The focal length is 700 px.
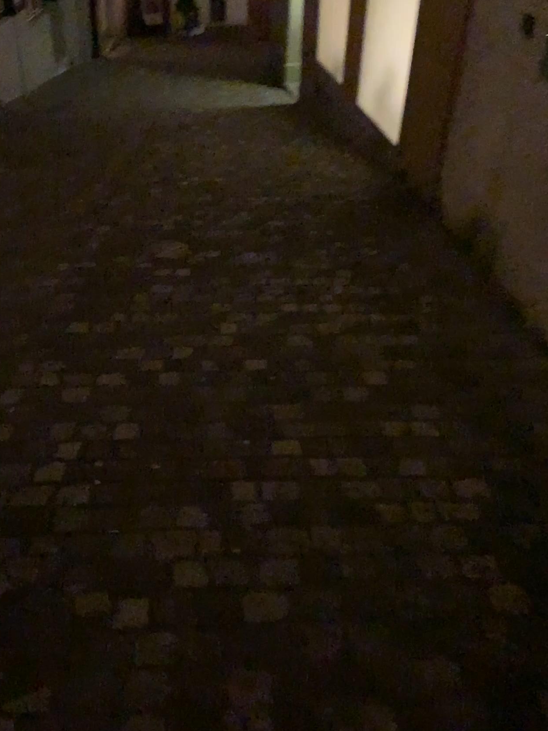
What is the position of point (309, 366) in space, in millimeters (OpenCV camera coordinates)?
(131, 1, 2542)

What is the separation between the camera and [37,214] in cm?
393

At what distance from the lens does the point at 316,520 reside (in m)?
1.83

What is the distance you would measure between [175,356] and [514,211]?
151cm

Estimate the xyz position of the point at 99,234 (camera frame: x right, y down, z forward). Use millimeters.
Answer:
(-945, -711, 3747)

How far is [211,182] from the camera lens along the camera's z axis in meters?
4.76

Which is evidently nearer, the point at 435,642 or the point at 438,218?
the point at 435,642

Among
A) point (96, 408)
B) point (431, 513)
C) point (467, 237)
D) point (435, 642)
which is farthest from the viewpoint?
point (467, 237)

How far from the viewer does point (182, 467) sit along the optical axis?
200 centimetres

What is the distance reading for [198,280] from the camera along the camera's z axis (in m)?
3.22

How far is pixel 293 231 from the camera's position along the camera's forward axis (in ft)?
12.7

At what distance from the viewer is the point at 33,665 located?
4.64 ft

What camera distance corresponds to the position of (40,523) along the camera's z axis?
1.78 metres

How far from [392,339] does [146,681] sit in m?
1.69

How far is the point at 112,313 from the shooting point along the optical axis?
2.87 meters

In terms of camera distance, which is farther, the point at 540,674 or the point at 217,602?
the point at 217,602

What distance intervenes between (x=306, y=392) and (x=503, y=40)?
2.02 metres

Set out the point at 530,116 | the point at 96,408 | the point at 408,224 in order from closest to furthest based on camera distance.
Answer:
the point at 96,408 < the point at 530,116 < the point at 408,224

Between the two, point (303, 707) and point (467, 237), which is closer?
point (303, 707)

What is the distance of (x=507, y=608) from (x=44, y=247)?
2.83m

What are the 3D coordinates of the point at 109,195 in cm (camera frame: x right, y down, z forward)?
(-104, -108, 438)

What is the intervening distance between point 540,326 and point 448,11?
2.32 meters

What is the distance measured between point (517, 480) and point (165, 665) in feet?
3.63
